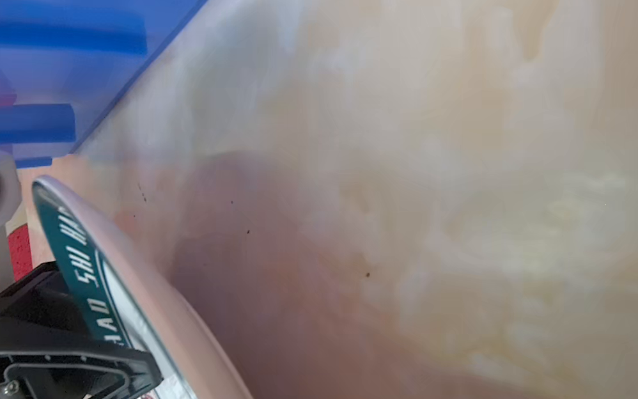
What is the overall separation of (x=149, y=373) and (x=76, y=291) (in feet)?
0.164

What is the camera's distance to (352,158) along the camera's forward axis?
11.7cm

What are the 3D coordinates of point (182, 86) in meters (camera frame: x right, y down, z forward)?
(-0.061, -0.047, 0.187)

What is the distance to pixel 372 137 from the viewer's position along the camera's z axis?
0.111 meters

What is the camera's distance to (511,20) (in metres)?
0.084

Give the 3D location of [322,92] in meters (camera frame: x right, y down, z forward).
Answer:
(0.001, -0.028, 0.122)

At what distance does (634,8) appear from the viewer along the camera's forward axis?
71 mm

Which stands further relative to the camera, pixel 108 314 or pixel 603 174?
pixel 108 314

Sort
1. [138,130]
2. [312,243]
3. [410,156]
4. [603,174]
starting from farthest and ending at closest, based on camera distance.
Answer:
[138,130] → [312,243] → [410,156] → [603,174]

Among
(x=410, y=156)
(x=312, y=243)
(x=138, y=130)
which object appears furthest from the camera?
(x=138, y=130)

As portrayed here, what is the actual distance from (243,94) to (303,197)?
1.73 inches

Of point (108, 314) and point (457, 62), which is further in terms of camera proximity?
point (108, 314)

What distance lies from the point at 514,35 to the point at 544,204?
0.030 meters

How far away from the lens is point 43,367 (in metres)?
0.177

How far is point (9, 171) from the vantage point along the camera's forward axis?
0.611 ft

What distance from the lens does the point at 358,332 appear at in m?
0.124

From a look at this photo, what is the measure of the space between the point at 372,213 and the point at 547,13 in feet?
0.180

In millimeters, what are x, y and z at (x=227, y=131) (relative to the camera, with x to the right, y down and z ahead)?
(-36, -25, 163)

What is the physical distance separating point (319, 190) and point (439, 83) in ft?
0.151

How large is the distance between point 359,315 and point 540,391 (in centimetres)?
4.7

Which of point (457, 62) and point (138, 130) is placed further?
point (138, 130)

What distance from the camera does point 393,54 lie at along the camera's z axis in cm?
10.3

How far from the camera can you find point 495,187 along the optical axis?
0.295ft
